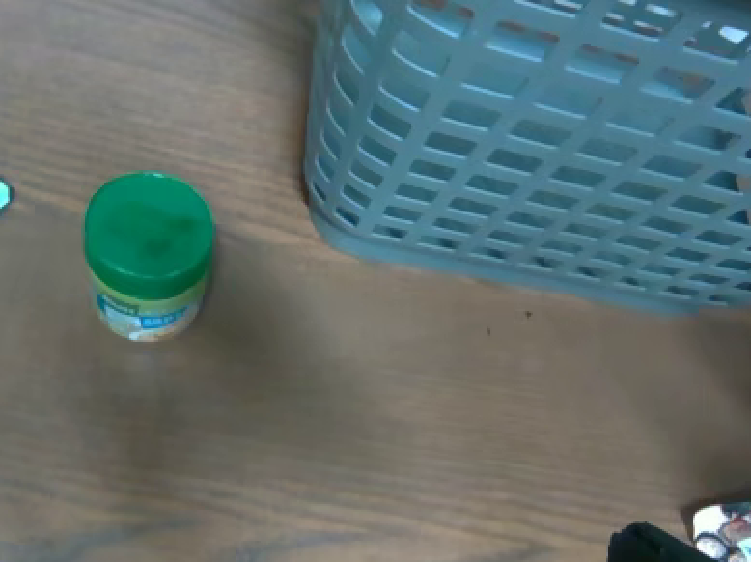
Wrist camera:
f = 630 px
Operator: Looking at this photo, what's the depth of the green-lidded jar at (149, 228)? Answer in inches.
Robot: Depth: 12.6 in.
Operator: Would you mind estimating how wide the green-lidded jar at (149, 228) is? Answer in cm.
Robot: Something like 6.2 cm.
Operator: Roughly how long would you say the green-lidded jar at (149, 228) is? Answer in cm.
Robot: I'd guess 9.5 cm.
